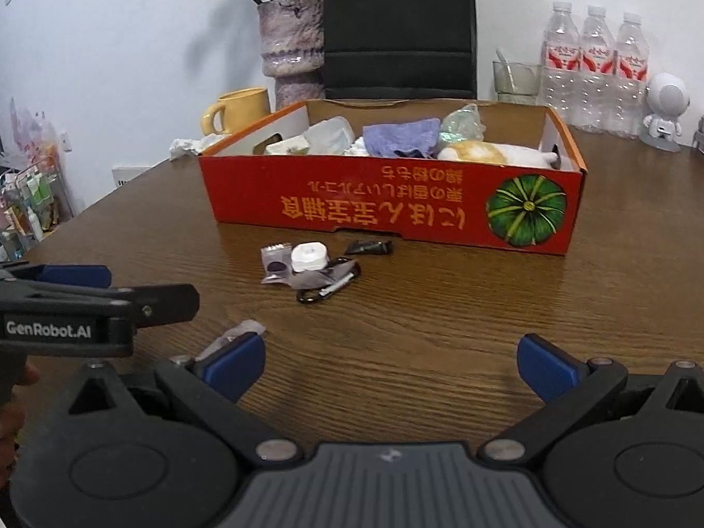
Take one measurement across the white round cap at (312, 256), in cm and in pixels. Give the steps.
Physical size ≈ 2.9 cm
Endpoints: (290, 259), (328, 254)
Apparent size = sqrt((328 - 290)^2 + (259 - 254)^2) = 38 px
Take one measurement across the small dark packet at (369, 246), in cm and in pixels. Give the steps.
Physical size ≈ 3.6 cm
Endpoints: (347, 248), (392, 246)
Apparent size = sqrt((392 - 347)^2 + (248 - 246)^2) = 45 px
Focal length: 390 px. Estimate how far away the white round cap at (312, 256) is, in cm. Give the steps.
Depth = focal length * physical size / apparent size = 390 * 2.9 / 38 = 29.8 cm
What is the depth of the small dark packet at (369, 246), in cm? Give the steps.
Depth = focal length * physical size / apparent size = 390 * 3.6 / 45 = 31.2 cm
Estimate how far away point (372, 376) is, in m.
0.202
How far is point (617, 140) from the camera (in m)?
0.566
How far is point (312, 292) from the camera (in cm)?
26.1
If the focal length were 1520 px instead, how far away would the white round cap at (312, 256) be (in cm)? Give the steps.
Depth = focal length * physical size / apparent size = 1520 * 2.9 / 38 = 116.0 cm
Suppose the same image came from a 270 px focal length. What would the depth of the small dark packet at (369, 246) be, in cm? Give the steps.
Depth = focal length * physical size / apparent size = 270 * 3.6 / 45 = 21.6 cm
